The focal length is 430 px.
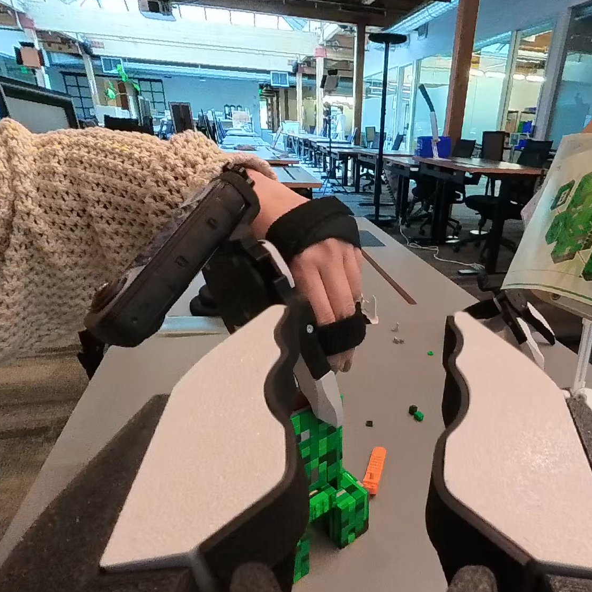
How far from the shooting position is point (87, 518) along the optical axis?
0.069 m

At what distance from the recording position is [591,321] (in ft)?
1.503

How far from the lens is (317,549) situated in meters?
0.349

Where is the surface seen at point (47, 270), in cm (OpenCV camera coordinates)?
(-20.2, -1.6, 40.6)

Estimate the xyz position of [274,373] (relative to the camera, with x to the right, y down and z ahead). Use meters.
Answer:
(-0.004, 0.019, 0.099)

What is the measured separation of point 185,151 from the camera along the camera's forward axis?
0.374 metres

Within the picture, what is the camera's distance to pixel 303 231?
28.4cm

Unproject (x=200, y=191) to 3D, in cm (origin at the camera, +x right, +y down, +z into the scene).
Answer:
(-5.4, -6.1, 28.6)

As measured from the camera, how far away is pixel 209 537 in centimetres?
6.3

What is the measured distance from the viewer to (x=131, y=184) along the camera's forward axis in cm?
37.3

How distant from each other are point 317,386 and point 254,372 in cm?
19.0

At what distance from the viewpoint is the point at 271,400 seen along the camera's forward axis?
3.58 inches

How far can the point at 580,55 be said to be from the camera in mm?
4833

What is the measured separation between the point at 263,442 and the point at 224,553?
21 mm
